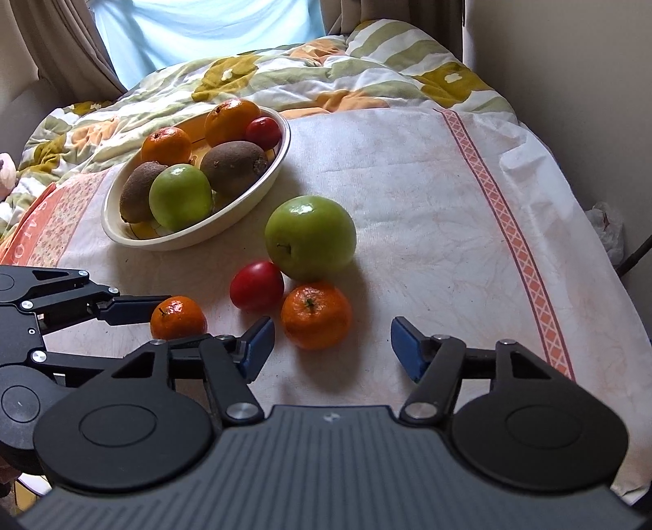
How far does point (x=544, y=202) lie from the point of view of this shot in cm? 19.3 centimeters
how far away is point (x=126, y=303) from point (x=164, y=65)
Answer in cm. 165.4 centimeters
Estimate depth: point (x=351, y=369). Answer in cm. 16.3 centimeters
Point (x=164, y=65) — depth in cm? 121.4 centimeters
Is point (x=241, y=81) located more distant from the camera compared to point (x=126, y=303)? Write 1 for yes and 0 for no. 1
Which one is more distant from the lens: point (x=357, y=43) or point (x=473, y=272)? point (x=357, y=43)
